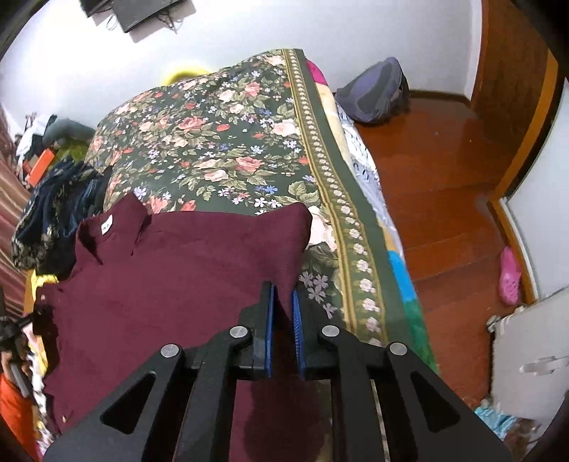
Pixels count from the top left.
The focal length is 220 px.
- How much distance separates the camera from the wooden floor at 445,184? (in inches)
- Approx. 31.3 inches.
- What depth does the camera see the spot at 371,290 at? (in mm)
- Approx. 179 millimeters.
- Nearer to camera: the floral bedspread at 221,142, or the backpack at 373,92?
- The floral bedspread.
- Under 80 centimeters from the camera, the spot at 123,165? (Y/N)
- Y.
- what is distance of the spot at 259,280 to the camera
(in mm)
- Approx. 151 millimeters.
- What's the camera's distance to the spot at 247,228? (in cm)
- Approx. 17.9 centimeters.
